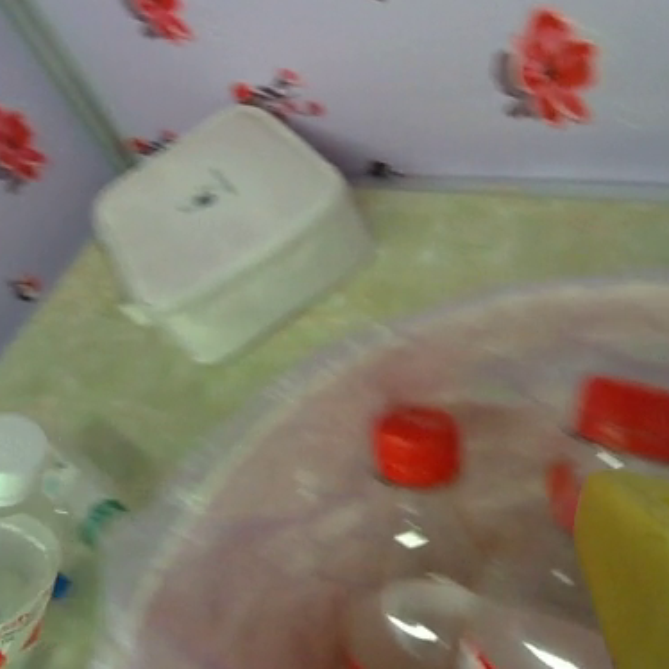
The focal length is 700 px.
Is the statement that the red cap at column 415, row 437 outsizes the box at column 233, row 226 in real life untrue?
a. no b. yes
b. yes
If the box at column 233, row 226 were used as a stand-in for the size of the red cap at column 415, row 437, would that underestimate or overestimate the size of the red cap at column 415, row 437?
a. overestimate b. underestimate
a. overestimate
